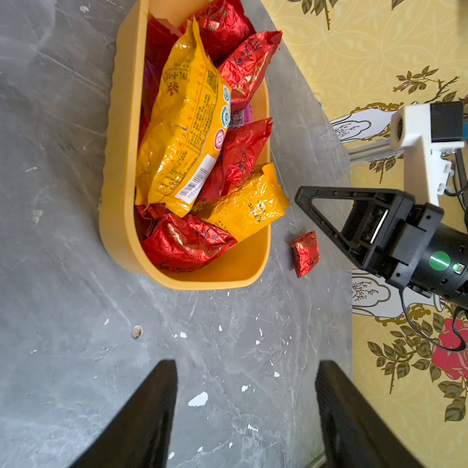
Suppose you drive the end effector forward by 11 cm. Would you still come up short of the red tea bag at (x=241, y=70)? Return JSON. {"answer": true}
